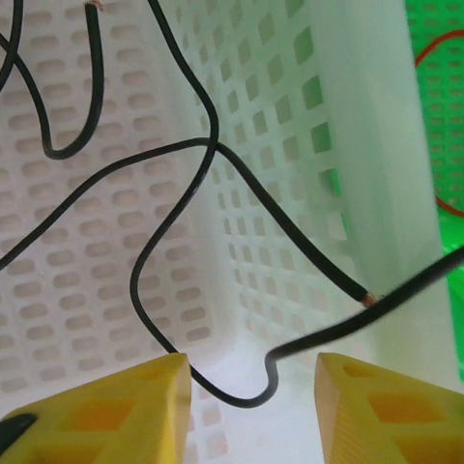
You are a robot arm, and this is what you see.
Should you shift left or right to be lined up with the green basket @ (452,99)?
right
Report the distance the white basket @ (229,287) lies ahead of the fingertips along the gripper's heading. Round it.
~7 cm
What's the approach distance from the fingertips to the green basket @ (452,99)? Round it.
~12 cm
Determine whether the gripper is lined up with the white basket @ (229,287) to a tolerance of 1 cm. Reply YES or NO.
NO
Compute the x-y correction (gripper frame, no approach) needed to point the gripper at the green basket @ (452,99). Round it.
10 cm to the right and 5 cm up
